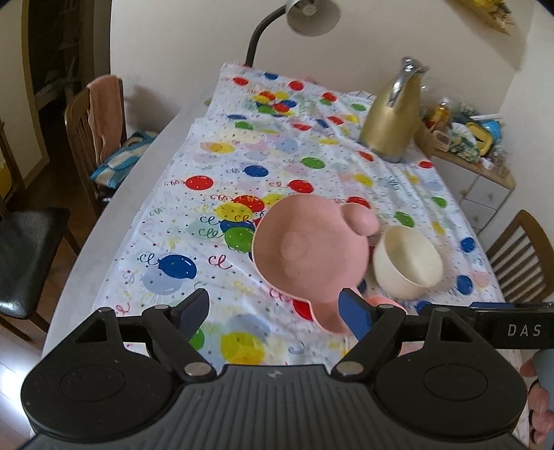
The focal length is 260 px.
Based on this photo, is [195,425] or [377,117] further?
[377,117]

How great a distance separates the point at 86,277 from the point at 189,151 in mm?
326

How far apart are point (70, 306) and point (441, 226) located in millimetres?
690

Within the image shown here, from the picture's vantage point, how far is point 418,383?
4.8 cm

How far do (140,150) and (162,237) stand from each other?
70.7 cm

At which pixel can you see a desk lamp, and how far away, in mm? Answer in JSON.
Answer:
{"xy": [307, 13], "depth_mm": 493}

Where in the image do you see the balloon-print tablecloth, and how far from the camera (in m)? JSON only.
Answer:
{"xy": [242, 145], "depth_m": 0.542}

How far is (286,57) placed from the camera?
82.9 cm

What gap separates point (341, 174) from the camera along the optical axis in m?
0.539

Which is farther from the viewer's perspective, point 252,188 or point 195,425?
point 252,188

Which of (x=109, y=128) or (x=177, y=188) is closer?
(x=177, y=188)

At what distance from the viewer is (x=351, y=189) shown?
50.9 centimetres

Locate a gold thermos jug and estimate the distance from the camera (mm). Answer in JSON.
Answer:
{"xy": [391, 121], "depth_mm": 569}

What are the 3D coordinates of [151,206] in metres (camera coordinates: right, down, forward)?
(-0.195, -0.039, 0.380)

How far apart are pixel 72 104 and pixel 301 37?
832 millimetres

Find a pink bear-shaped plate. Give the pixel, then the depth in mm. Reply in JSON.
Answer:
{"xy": [307, 256], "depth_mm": 371}

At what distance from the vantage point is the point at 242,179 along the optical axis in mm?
464

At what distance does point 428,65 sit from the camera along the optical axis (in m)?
0.788

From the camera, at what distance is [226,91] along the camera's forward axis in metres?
0.672

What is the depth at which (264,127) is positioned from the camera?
604 mm

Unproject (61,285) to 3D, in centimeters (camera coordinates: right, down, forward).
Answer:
(-104.7, 26.9, 93.5)

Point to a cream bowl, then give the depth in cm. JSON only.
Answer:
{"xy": [409, 262], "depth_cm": 38.9}
